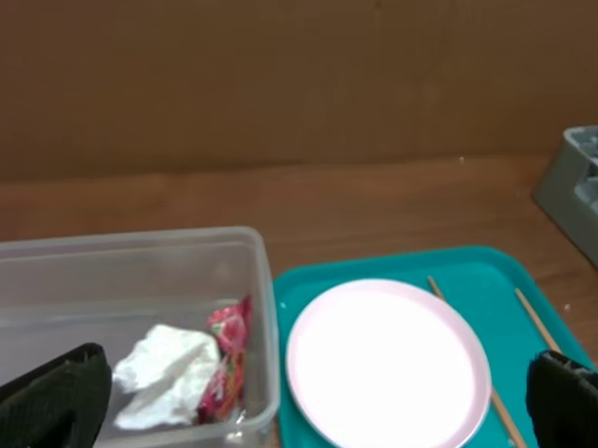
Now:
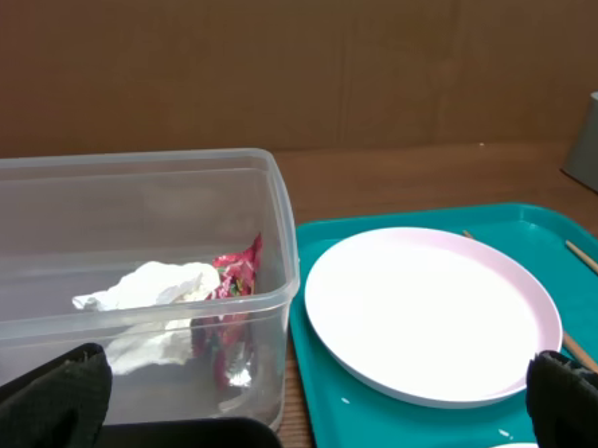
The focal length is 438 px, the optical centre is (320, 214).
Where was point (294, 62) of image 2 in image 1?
[286, 90]
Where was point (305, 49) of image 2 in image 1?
[296, 79]
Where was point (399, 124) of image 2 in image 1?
[385, 142]
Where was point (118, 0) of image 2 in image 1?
[114, 37]
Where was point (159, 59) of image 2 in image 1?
[155, 89]
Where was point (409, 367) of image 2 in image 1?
[366, 422]
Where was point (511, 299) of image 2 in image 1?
[457, 355]
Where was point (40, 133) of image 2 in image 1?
[46, 153]
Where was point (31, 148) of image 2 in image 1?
[38, 166]
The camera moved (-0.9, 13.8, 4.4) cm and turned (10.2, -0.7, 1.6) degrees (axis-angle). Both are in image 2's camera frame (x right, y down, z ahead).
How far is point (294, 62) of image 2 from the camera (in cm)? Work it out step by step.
Same point in image 1: (286, 90)
Lens distortion: small
With the camera's turn undone = (286, 90) rotated by (-10.2, 0.7, -1.6) degrees = (290, 172)
Parallax in y = 172 − 62 = 110 px
Pixels from centre = 172 − 214 = -42 px
Depth = (focal length × move down − pixels from centre × move ahead) ÷ parallax = (438 × 13.8 − (-42) × 4.4) ÷ 110 = (6044.4 − (-184.8)) ÷ 110 = 6229.2 ÷ 110 = 56.6 cm
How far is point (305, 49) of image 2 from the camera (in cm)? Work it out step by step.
Same point in image 1: (296, 79)
Lens distortion: small
With the camera's turn undone = (296, 79) rotated by (-10.2, 0.7, -1.6) degrees = (300, 161)
Parallax in y = 161 − 49 = 112 px
Pixels from centre = 161 − 214 = -53 px
Depth = (focal length × move down − pixels from centre × move ahead) ÷ parallax = (438 × 13.8 − (-53) × 4.4) ÷ 112 = (6044.4 − (-233.2)) ÷ 112 = 6277.6 ÷ 112 = 56.1 cm
